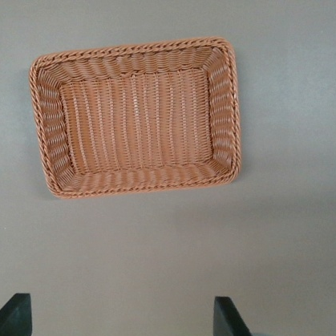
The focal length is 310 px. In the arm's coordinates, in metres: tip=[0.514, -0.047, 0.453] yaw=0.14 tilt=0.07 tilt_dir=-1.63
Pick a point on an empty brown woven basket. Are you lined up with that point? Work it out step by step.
Empty brown woven basket: pixel (136, 186)
Spot straight below the gripper: (141, 191)
Error right in the image ≈ -0.008 m
Error up in the image ≈ 0.016 m
Image right, in the arm's axes = (cos(yaw), sin(yaw)) = (cos(0.14), sin(0.14)) = (0.990, 0.140)
Image up, in the arm's axes = (-sin(yaw), cos(yaw)) = (-0.140, 0.990)
Move = error right × image right + error up × image up = -0.008 × (0.990, 0.140) + 0.016 × (-0.140, 0.990) = (-0.010, 0.015) m
Target = tip + move = (0.514, -0.047) + (-0.010, 0.015) = (0.504, -0.032) m
Distance to move = √((-0.010)² + 0.015²) = 0.018 m
Lined up (within 0.02 m)? 0.018 < 0.02, so yes
